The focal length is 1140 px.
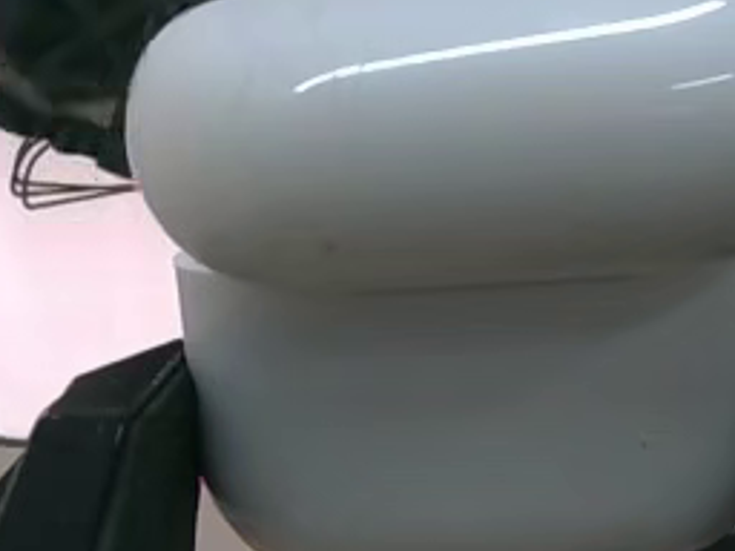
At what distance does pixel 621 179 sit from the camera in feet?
0.254

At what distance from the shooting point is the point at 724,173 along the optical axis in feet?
0.253

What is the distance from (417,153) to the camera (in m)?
0.078

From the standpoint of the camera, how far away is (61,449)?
3.16 inches

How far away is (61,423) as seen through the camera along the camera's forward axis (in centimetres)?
8.4

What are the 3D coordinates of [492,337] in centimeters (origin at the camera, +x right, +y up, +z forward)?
(1.0, -0.5, 8.9)

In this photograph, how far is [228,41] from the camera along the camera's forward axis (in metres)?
0.081

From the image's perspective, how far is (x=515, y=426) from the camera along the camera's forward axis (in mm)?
91

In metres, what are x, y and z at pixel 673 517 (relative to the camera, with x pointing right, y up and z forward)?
(0.025, -0.020, 0.092)

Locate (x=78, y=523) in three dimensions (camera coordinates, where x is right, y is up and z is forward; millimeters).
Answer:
(-18, -16, 70)

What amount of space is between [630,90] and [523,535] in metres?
0.038

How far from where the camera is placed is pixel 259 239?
8.1 centimetres

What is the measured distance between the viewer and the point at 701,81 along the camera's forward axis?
0.250 ft

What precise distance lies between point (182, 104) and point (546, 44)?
2.6 centimetres

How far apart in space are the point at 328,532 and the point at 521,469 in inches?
0.67

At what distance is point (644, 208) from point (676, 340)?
0.015 m
